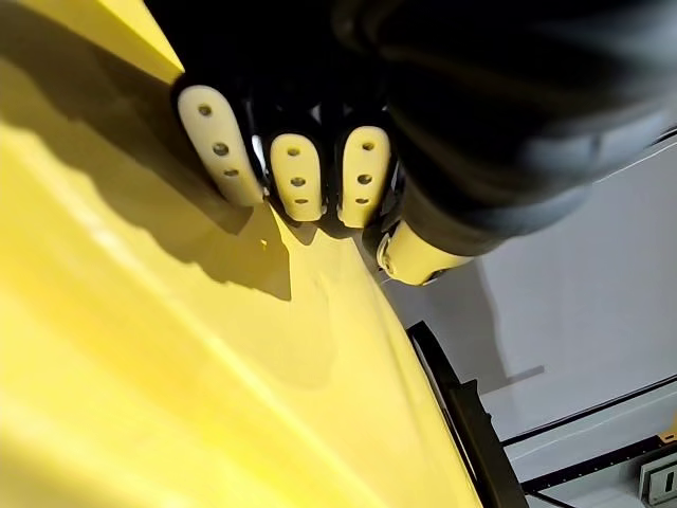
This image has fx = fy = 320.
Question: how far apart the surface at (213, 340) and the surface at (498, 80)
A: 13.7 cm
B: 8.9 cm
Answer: B

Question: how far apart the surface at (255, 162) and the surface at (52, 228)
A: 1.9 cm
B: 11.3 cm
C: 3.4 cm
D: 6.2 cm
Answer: D

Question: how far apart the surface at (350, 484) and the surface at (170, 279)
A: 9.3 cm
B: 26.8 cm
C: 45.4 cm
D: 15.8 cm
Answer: A

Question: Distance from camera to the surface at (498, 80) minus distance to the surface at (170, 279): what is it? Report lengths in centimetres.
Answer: -2.3 cm.

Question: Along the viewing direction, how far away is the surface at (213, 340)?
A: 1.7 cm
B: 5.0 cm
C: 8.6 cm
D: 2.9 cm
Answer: C

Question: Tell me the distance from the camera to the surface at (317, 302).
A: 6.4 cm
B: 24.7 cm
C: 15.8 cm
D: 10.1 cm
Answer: C

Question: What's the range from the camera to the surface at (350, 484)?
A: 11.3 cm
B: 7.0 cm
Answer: A

